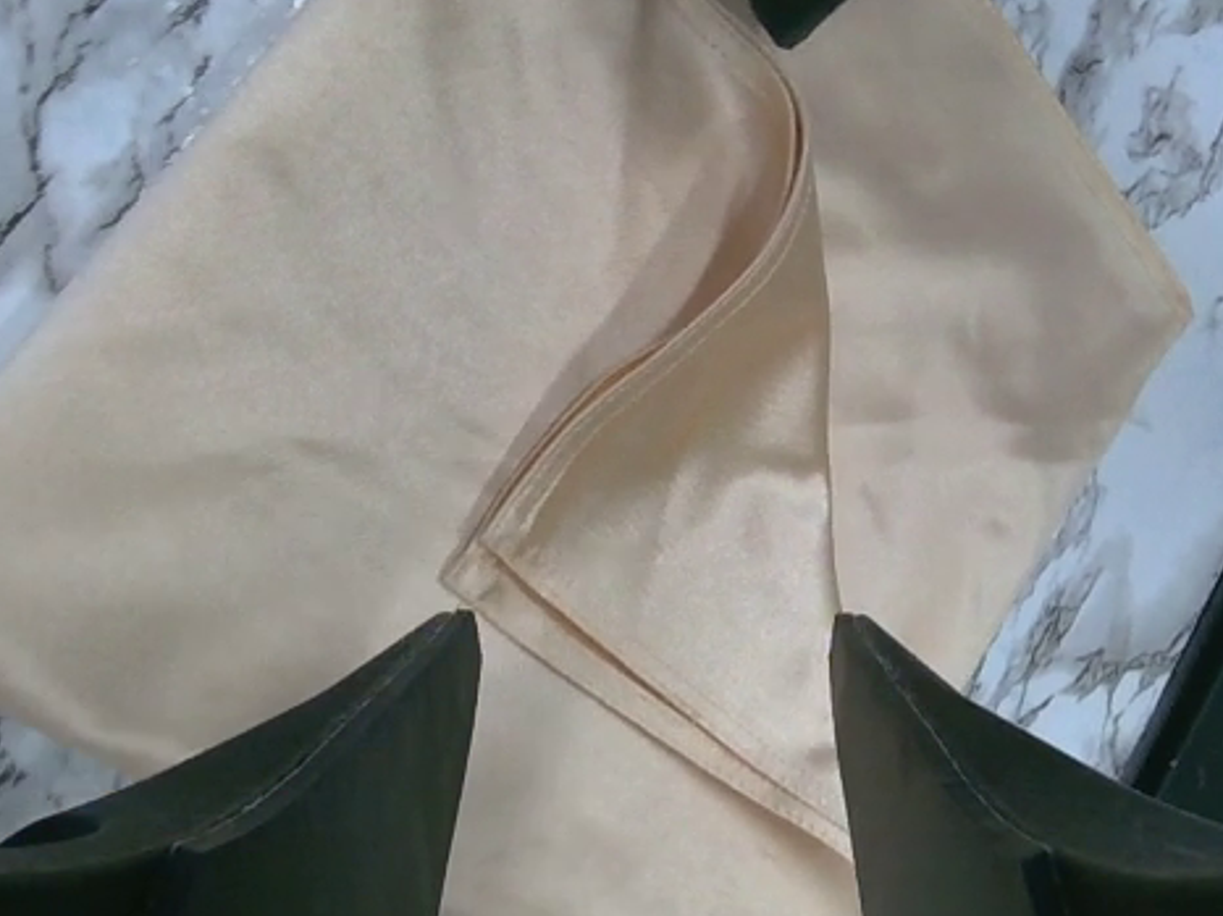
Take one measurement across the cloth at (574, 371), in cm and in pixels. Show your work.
Real size ≈ 24.8 cm
Edges: (165, 177), (1019, 583)
Size in pixels = √((1019 - 165)² + (583 - 177)²) = 946 px
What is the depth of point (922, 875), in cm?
9.3
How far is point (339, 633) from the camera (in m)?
0.223
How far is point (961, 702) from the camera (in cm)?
10.7
